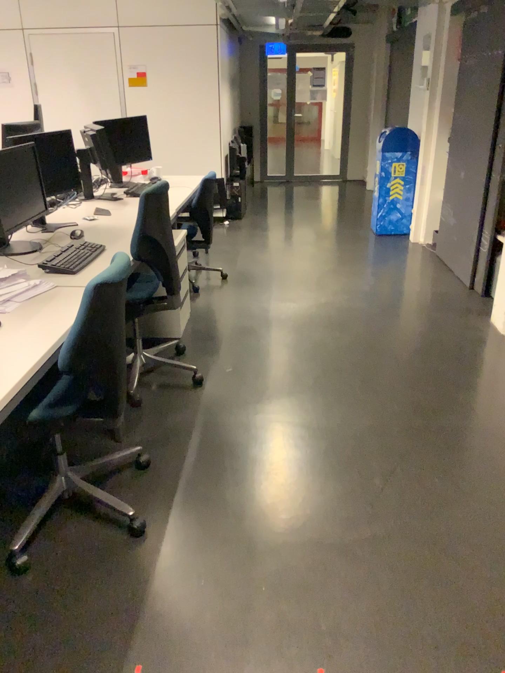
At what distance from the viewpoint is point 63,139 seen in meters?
3.23

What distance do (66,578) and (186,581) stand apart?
1.30 ft

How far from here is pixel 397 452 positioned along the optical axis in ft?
7.97

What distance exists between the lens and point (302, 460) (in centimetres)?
239

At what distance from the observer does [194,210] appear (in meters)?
4.50

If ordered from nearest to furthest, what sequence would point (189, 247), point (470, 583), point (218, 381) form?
point (470, 583) < point (218, 381) < point (189, 247)

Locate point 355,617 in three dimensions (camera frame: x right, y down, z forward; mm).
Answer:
(310, 863, 1667)

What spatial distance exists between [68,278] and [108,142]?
2.17m

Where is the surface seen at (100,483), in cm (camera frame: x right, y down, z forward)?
(-61, 62, 225)

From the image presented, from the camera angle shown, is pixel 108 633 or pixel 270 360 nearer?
pixel 108 633

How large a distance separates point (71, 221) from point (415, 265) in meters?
3.02

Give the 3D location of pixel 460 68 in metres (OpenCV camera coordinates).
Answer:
(1.63, -2.04, 4.36)

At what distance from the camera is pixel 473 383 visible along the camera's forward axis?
9.82 ft

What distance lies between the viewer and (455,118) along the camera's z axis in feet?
14.8

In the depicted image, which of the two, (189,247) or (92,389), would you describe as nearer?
(92,389)

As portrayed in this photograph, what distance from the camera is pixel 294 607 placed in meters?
1.70

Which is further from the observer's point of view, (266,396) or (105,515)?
(266,396)

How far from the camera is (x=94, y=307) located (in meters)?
1.73

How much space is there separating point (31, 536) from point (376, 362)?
2028 mm

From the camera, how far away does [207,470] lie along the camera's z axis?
7.69ft

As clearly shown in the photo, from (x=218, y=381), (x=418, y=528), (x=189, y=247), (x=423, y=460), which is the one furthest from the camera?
(x=189, y=247)

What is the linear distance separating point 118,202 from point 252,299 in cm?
118

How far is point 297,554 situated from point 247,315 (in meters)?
2.19
